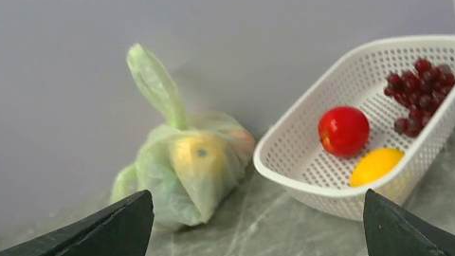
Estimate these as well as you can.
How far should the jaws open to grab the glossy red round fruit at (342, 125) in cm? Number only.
7.6
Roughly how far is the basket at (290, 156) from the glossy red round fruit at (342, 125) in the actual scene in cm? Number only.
10.2
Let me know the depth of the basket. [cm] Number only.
60.8
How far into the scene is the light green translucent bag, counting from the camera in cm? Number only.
57.6
